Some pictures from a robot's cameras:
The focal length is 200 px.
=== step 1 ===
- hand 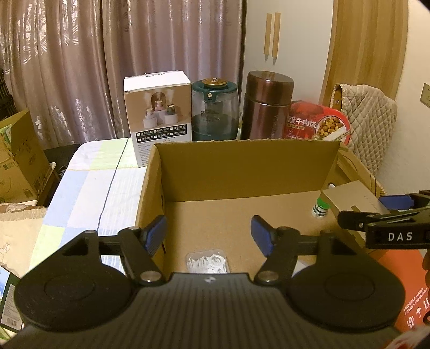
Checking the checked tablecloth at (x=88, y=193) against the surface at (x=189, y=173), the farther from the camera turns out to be the checked tablecloth at (x=88, y=193).
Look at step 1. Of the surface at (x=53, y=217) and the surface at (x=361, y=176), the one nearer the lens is the surface at (x=361, y=176).
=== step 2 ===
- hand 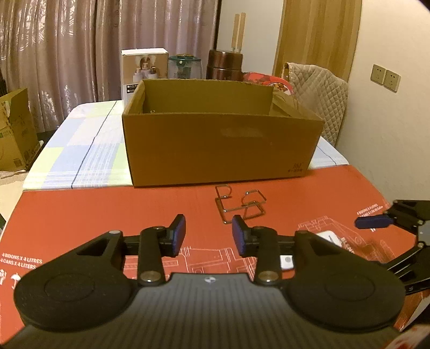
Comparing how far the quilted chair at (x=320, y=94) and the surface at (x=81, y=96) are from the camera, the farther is the surface at (x=81, y=96).
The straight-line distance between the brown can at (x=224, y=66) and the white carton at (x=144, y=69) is 237 millimeters.
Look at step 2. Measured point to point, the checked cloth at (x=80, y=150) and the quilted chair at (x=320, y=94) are 923 millimeters apart.
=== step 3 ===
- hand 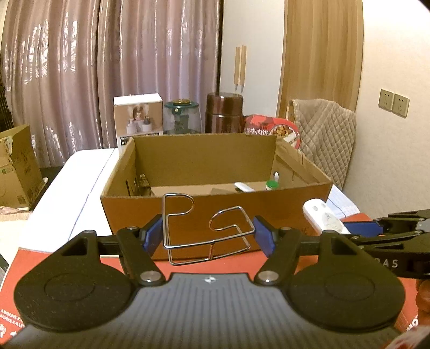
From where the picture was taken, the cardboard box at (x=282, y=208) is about 275 millimeters away.
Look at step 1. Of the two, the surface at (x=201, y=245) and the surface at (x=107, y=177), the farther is the surface at (x=107, y=177).
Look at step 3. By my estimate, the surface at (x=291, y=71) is 650 millimeters from the camera.
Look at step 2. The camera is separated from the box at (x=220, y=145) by 304 millimeters.
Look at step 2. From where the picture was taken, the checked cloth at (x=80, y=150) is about 389 millimeters away.
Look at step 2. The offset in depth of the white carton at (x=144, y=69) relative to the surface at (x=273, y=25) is -147 millimeters.
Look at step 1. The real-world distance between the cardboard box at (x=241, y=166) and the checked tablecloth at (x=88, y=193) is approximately 323 millimeters.
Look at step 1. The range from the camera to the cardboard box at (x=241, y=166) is 329 millimeters.
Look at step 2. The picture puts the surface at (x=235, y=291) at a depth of 53 millimeters.
